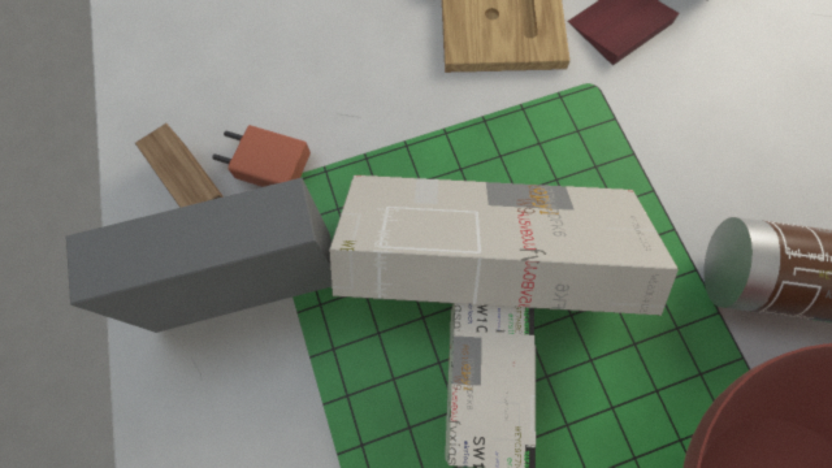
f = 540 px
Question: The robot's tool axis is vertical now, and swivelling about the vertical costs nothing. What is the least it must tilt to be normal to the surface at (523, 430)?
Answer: About 0 deg

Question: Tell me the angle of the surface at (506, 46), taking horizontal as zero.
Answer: About 0 deg

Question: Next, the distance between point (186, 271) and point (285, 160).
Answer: About 0.123 m

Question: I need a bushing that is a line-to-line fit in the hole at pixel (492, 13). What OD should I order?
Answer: About 0.011 m

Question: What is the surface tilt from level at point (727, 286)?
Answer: About 90 deg

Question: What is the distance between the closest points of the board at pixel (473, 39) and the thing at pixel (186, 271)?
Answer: About 0.151 m

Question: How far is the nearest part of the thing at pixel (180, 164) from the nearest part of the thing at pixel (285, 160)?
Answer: About 0.009 m

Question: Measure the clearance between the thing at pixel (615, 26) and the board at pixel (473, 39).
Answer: About 0.005 m

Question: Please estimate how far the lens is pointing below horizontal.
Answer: About 71 deg

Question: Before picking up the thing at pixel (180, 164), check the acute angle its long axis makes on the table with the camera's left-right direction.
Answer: About 52 deg

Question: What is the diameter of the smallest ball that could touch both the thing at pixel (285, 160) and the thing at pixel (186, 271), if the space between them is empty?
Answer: About 0.033 m

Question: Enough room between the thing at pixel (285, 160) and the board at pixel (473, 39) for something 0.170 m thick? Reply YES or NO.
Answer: NO

